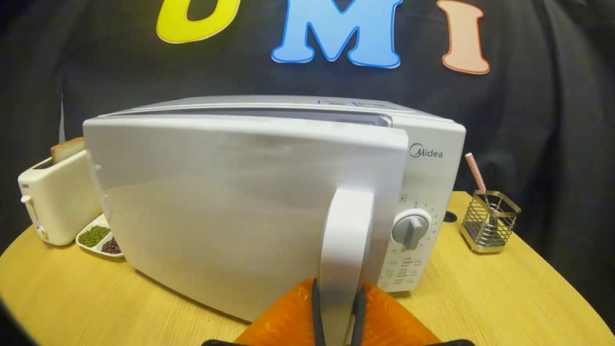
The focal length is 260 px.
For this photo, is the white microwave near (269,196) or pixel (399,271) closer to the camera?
The white microwave near (269,196)
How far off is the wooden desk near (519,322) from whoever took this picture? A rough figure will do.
19 cm
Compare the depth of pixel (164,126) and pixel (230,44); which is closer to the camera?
Pixel (164,126)
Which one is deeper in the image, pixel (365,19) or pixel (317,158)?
Pixel (365,19)
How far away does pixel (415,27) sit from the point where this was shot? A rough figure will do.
55 cm
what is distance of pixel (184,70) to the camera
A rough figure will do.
59 cm
